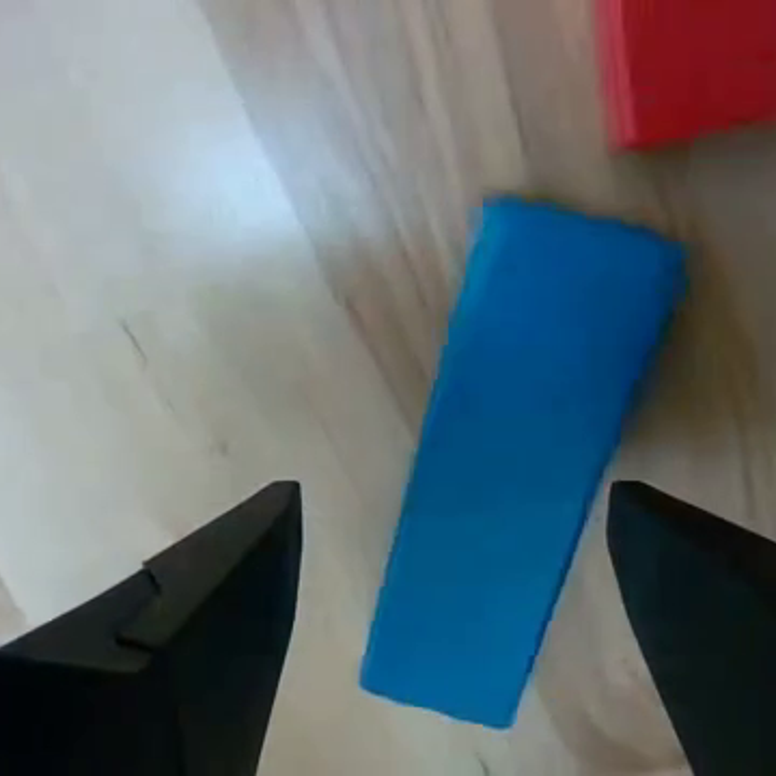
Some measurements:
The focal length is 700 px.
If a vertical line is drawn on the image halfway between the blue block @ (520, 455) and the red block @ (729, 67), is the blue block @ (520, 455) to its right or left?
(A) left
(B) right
(A) left

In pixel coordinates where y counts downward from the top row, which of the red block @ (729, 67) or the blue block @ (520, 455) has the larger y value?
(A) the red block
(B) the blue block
(B) the blue block

